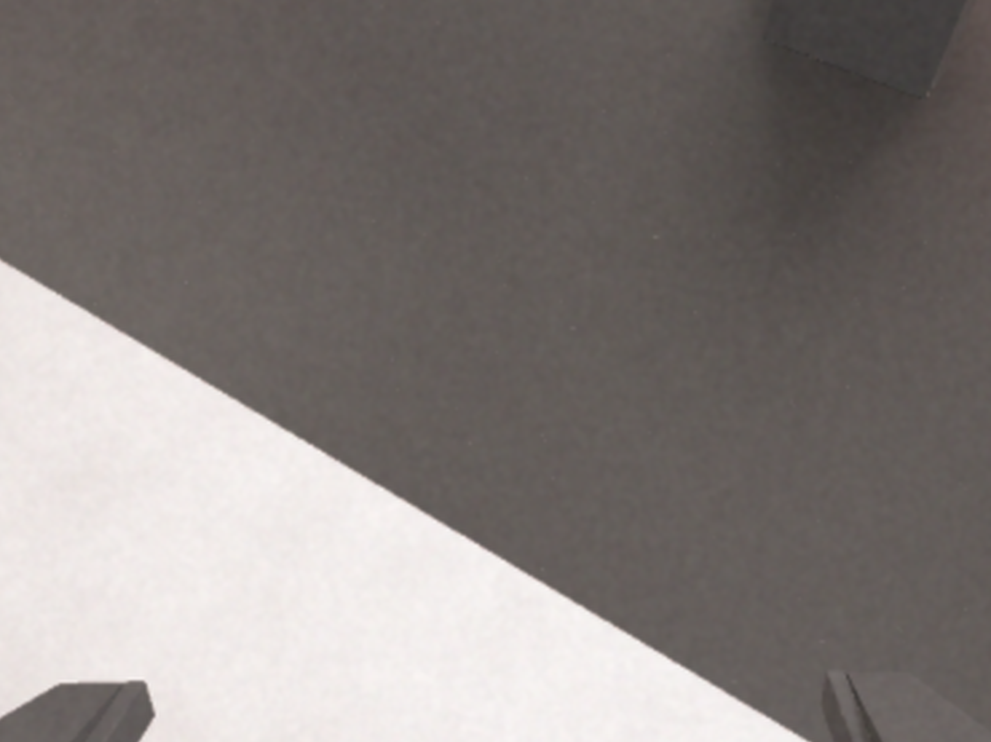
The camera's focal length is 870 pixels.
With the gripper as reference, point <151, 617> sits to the left.
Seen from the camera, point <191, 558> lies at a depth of 17 inches.
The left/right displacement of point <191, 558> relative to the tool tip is 7 inches to the left.
